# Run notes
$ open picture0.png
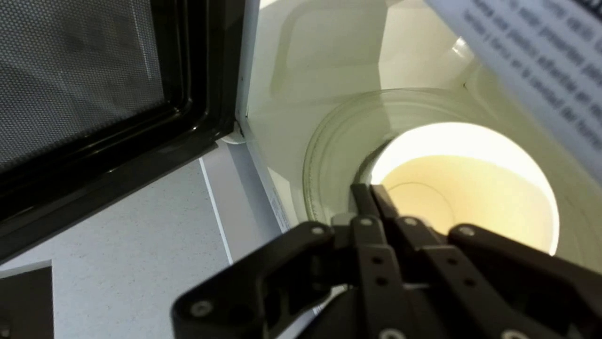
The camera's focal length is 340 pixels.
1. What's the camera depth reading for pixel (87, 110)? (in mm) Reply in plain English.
It's 245 mm away.
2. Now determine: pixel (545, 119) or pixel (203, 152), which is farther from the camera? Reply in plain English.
I'd go with pixel (203, 152).
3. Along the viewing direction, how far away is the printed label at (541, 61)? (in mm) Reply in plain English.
84 mm from the camera.
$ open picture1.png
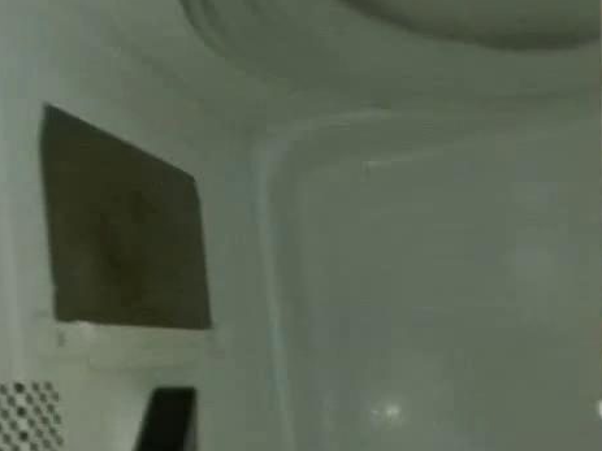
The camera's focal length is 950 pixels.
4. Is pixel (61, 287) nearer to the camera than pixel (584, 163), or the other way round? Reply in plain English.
The nearer one is pixel (61, 287).
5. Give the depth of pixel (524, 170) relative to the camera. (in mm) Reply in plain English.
Its depth is about 402 mm.
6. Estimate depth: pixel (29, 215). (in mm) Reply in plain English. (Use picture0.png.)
Estimated at 236 mm.
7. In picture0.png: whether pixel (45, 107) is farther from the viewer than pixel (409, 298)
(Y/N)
Y
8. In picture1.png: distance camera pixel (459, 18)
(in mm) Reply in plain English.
Approximately 278 mm.
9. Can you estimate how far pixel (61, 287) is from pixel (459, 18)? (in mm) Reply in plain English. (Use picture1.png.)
That's roughly 137 mm.
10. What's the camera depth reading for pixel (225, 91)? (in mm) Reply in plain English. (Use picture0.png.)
Roughly 292 mm.
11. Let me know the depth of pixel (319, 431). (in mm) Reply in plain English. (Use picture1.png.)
397 mm from the camera.
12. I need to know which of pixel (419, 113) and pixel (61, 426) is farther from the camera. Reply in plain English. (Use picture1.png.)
It's pixel (419, 113).
